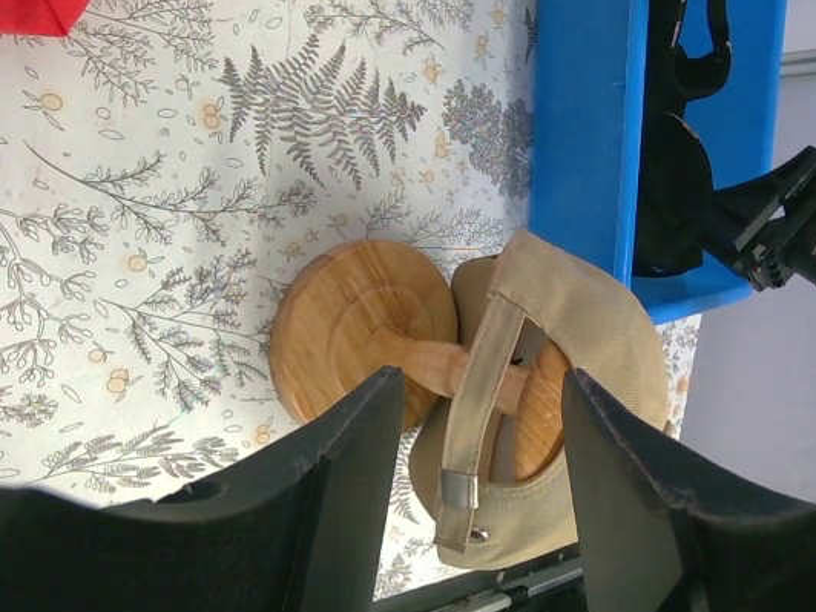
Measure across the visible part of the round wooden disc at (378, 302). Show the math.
Actual span ≈ 13.6 cm
Edge pixels: (270, 362), (438, 269)
Span in the image = √((438 - 270)² + (362 - 269)²) = 192 px
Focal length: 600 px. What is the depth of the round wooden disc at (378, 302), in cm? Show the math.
Depth = focal length × actual span / span in the image = 600 × 13.6 / 192 = 42.5 cm
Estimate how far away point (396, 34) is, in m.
0.437
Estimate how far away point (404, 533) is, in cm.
51.0
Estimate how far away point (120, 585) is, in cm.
4.2
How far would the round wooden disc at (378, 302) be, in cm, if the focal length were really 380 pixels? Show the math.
Depth = focal length × actual span / span in the image = 380 × 13.6 / 192 = 26.9 cm
